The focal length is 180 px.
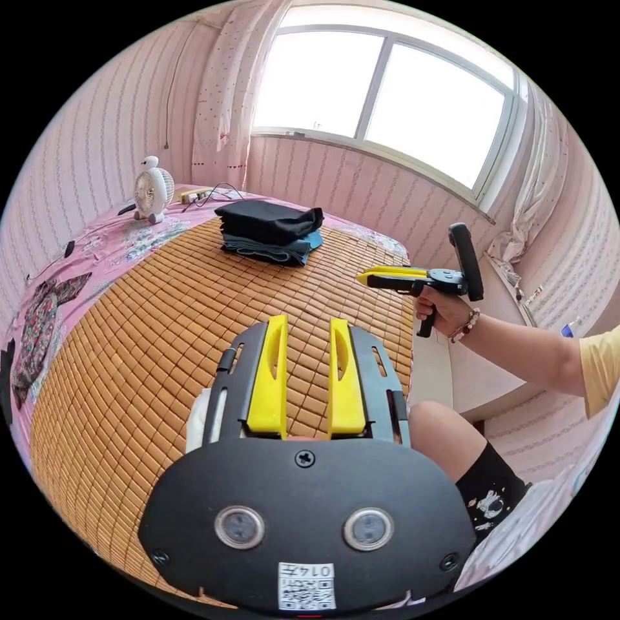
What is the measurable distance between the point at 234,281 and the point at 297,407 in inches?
11.51

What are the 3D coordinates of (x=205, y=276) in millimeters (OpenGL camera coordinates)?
(-247, 95, -372)

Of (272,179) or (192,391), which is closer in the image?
(192,391)

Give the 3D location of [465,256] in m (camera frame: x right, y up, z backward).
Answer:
(0.213, 0.084, -0.191)

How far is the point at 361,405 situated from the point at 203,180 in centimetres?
190.7

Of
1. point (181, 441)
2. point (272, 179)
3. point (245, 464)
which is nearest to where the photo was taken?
point (245, 464)

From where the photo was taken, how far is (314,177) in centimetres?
110.1

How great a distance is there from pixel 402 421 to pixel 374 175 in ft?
4.426

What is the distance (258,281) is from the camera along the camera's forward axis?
0.392 meters

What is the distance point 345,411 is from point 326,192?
1.443 m

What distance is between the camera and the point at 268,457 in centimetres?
4.5

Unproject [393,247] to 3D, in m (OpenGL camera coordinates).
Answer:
(0.341, 0.293, -0.685)

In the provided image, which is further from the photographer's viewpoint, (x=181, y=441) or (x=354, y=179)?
(x=354, y=179)

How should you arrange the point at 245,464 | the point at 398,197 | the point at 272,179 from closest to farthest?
the point at 245,464 < the point at 398,197 < the point at 272,179

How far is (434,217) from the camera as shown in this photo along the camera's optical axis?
94.0 centimetres

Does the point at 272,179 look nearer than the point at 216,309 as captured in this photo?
No

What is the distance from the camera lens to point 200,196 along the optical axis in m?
0.652

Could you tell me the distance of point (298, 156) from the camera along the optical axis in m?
1.023

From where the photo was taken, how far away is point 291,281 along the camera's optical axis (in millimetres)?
412

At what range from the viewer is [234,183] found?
110.7 cm

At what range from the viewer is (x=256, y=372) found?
0.080 m

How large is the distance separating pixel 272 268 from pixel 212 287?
148 mm

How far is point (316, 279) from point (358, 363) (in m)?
0.368
